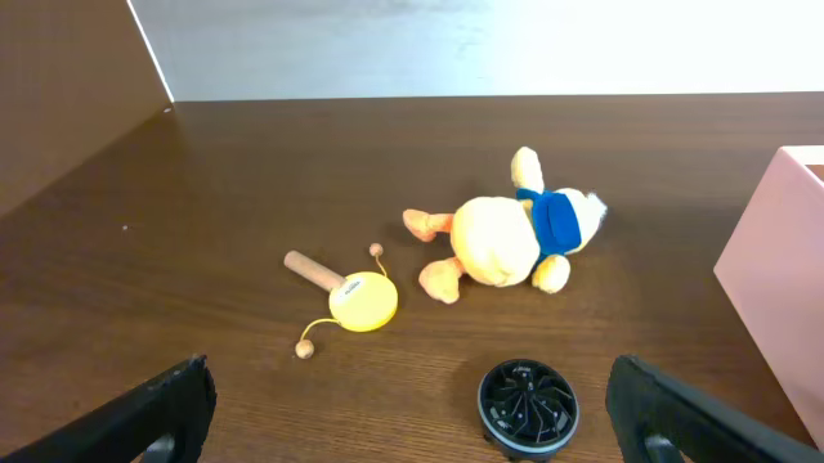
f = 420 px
Prompt: An arrow in the image starts at the rattle at 362,293 and ends at the black ribbed wheel at 528,403. Ignoring vertical movement, which way does it point, right or left?
Response: Right.

Prompt: If a robot mixed up left and right and fetched what it thought was the left one of the black ribbed wheel at 528,403 and the rattle at 362,293 in this image, which would it bring, the rattle at 362,293 or the black ribbed wheel at 528,403?
Response: The black ribbed wheel.

